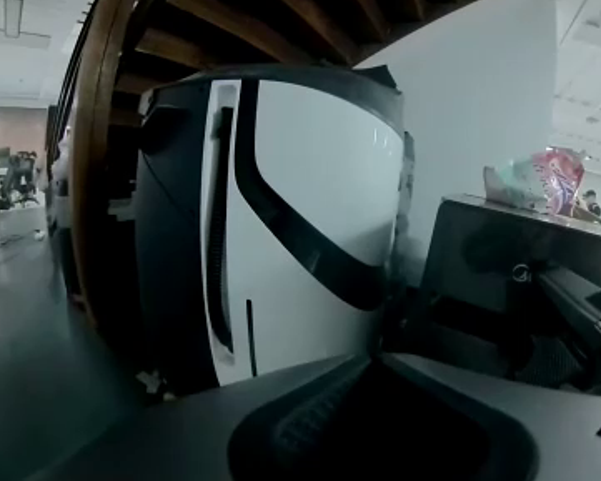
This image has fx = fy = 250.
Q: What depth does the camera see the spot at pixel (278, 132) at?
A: 18.0 in.
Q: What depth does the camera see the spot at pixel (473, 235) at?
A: 7.4 in.
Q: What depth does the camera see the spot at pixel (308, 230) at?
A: 19.2 in.
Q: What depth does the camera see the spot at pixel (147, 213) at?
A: 25.6 in.
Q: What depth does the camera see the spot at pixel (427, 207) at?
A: 60.8 in.
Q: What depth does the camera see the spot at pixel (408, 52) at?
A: 54.4 in.
